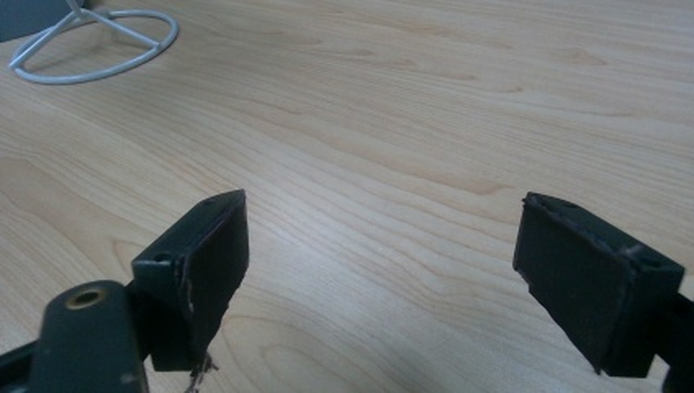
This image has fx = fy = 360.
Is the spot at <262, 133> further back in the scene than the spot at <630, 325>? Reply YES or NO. YES
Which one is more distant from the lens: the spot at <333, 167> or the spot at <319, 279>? the spot at <333, 167>
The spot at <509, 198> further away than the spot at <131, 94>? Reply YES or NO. NO
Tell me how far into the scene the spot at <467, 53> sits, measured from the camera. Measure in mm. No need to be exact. 282 mm
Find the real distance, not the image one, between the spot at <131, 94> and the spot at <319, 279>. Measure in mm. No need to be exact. 218 mm
